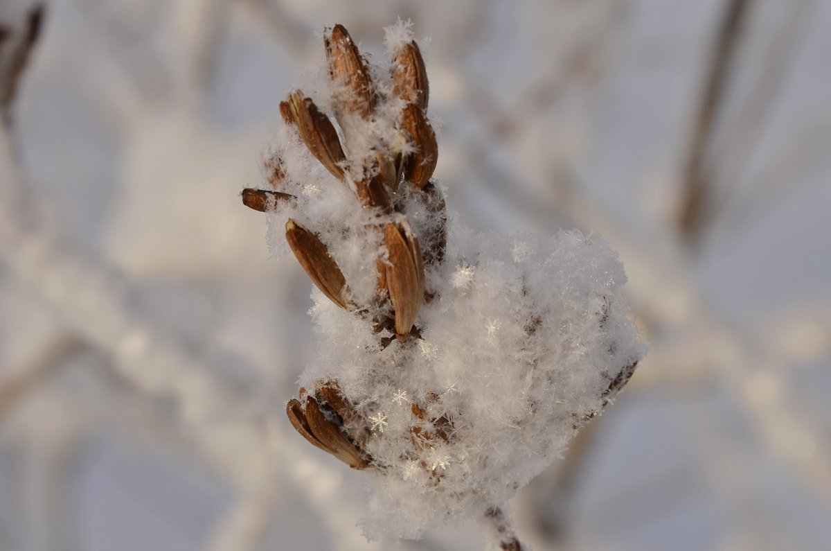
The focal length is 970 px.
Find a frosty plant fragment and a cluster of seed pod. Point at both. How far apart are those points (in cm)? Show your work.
Frosty plant fragment: at (429, 305), depth: about 10.7 cm
Cluster of seed pod: at (372, 195), depth: about 9.6 cm
Offset in the image plane: about 1.3 cm
Depth offset = 10.7 - 9.6 = 1.1 cm
Total distance = sqrt(offset in the image plane^2 + depth offset^2) = sqrt(1.3^2 + 1.1^2) = 1.7 cm
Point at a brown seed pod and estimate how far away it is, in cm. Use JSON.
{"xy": [404, 276], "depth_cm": 9.8}
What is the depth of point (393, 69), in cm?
9.8
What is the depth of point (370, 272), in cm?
10.1
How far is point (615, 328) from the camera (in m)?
0.112
